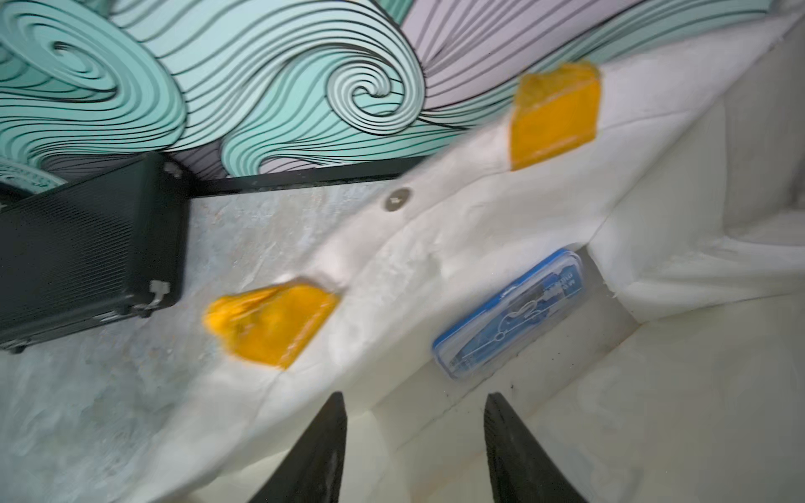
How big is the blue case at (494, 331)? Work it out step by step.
Physical size ≈ 15.1 cm
Endpoints: (444, 369), (582, 267)
Size in the image = √((582 − 444)² + (369 − 267)²) = 172 px
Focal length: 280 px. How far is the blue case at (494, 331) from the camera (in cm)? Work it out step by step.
Depth = focal length × physical size / size in the image = 280 × 15.1 / 172 = 24.6 cm
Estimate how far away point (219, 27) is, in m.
0.256
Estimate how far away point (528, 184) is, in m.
0.144
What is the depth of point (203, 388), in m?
0.109
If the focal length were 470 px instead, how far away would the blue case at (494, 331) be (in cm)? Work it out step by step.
Depth = focal length × physical size / size in the image = 470 × 15.1 / 172 = 41.3 cm
